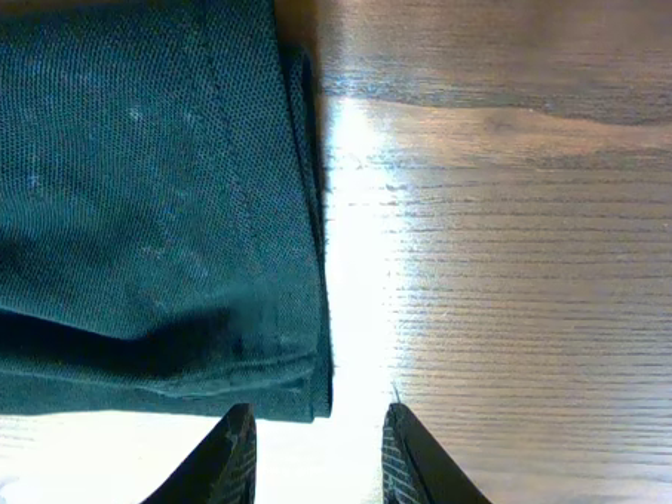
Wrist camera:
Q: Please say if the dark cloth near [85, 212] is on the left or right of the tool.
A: left
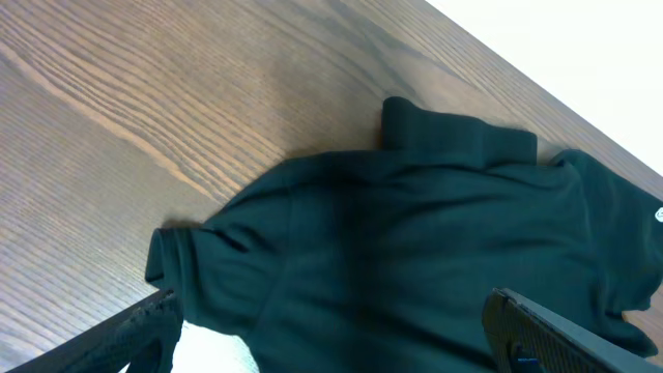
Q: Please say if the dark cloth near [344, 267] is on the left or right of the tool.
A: right
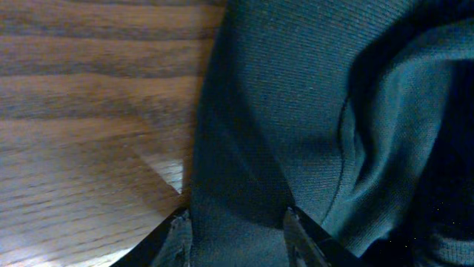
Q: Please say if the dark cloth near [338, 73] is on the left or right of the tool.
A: right
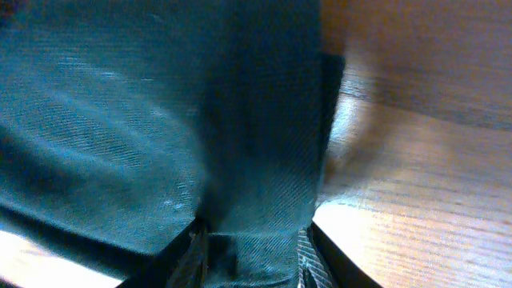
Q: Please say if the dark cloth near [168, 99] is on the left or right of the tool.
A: left
